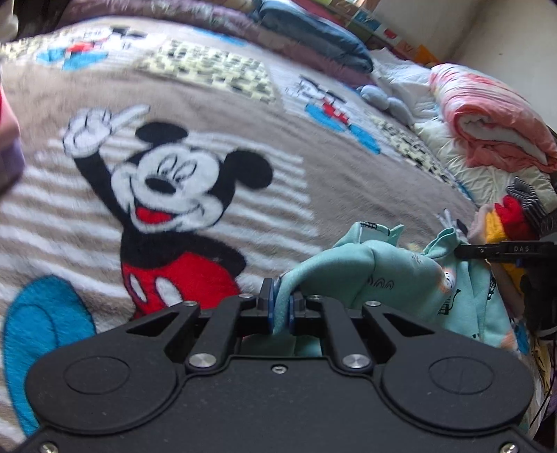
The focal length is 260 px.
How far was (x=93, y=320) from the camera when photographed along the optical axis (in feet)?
0.383

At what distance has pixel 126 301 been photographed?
0.445 ft

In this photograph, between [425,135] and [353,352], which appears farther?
[425,135]

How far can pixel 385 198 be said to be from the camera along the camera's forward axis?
0.373 meters

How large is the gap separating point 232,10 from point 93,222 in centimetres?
101.5

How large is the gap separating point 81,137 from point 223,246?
0.639 ft

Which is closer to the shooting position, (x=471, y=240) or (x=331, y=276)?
(x=331, y=276)

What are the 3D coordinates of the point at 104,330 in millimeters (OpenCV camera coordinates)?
(-104, 62, 118)

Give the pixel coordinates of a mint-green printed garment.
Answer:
(390,279)

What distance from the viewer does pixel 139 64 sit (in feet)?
1.152

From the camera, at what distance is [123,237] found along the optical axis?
0.162 meters

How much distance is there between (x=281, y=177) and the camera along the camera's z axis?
11.34 inches

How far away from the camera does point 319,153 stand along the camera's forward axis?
371mm

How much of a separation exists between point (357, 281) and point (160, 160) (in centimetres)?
20.4

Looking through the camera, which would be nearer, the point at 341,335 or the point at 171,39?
the point at 341,335

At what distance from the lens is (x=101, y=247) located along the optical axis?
0.488ft

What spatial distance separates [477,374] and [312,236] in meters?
0.208

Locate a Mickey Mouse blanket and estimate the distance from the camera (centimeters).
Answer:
(195, 115), 30.3 centimeters

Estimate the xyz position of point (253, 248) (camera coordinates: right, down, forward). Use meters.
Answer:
(-0.021, 0.019, 0.207)

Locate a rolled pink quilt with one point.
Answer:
[494,122]
